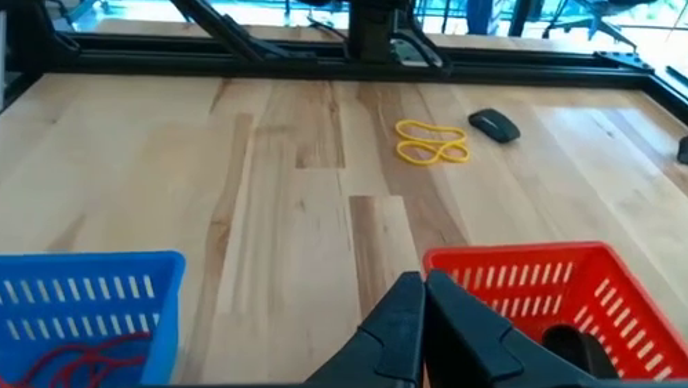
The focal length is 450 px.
Seen from the camera, pixel [614, 26] lies at a depth of one hundred thirty inches.
Between pixel [168, 46] and pixel [614, 163], the more distant from the lens is pixel [168, 46].
In this image, the depth of pixel [32, 14] is roughly nineteen inches.
Pixel [368, 100] lies at roughly twenty inches from the camera.
The real-world distance between pixel [614, 26] and pixel [168, 46] is approximately one hundred forty-seven inches.
Relative to the camera, pixel [135, 311] sits at a depth of ten inches.
